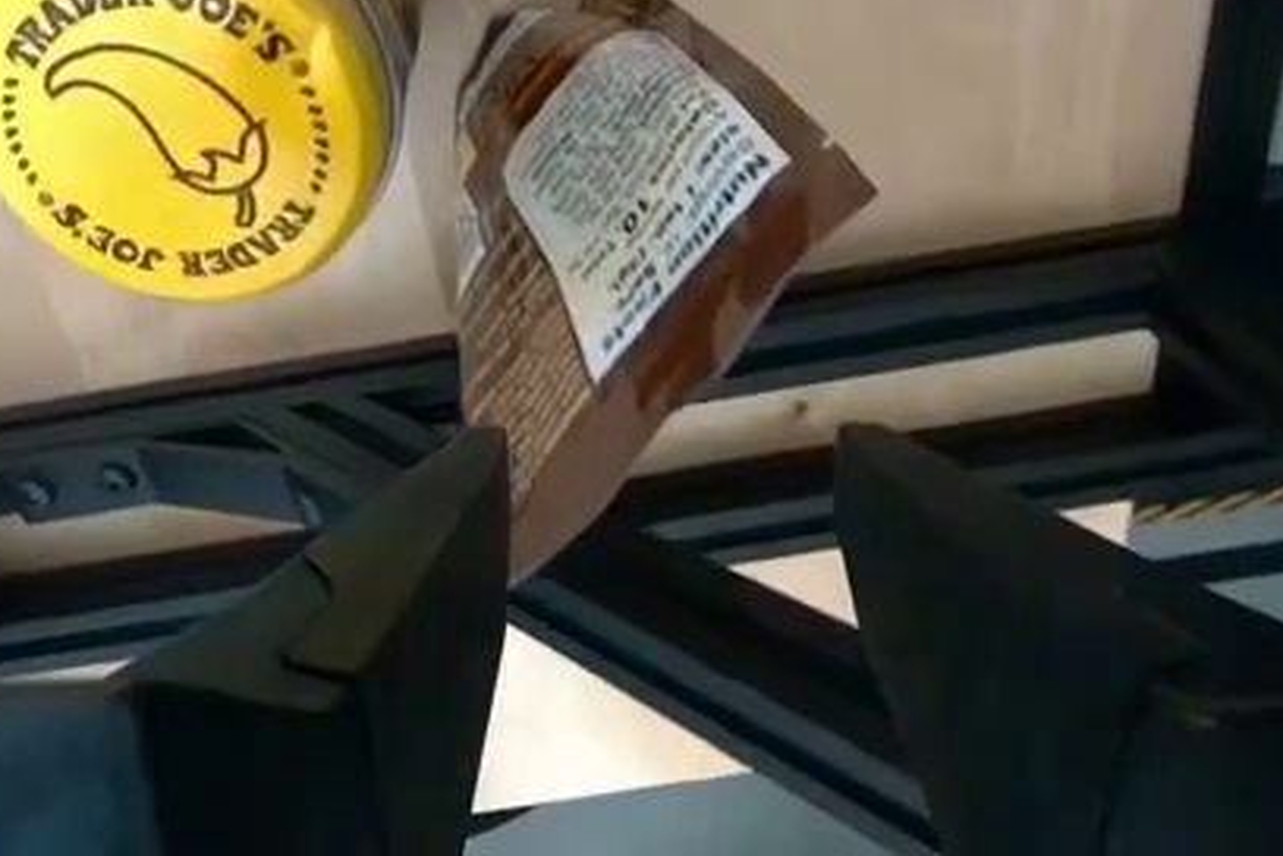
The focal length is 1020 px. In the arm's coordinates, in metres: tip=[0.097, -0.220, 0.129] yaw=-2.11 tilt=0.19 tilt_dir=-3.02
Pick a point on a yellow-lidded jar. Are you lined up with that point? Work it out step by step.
Yellow-lidded jar: pixel (190, 39)
Where the gripper would land: (625, 368)
Offset right in the image ~ -0.049 m
Offset up in the image ~ 0.041 m
Image right, in the arm's axes = (cos(yaw), sin(yaw)) = (cos(-2.11), sin(-2.11)) = (-0.513, -0.858)
Image up, in the arm's axes = (-sin(yaw), cos(yaw)) = (0.858, -0.513)
Move = offset right * image right + offset up * image up = -0.049 * (-0.513, -0.858) + 0.041 * (0.858, -0.513) = (0.060, 0.021) m
New position = tip + move = (0.097, -0.220) + (0.060, 0.021) = (0.157, -0.199) m
Length of the move = sqrt(0.060**2 + 0.021**2) = 0.064 m
Lined up (within 0.02 m)? 0.064 >= 0.02, so no
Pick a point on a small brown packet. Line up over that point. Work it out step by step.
Small brown packet: pixel (658, 184)
Where the gripper would land: (625, 368)
Offset right in the image ~ 0.007 m
Offset up in the image ~ 0.015 m
Image right, in the arm's axes = (cos(yaw), sin(yaw)) = (cos(-2.11), sin(-2.11)) = (-0.513, -0.858)
Image up, in the arm's axes = (-sin(yaw), cos(yaw)) = (0.858, -0.513)
Move = offset right * image right + offset up * image up = 0.007 * (-0.513, -0.858) + 0.015 * (0.858, -0.513) = (0.009, -0.014) m
New position = tip + move = (0.097, -0.220) + (0.009, -0.014) = (0.106, -0.234) m
Length of the move = sqrt(0.009**2 + (-0.014)**2) = 0.017 m
Lined up before the move (within 0.02 m)? 0.017 < 0.02, so yes
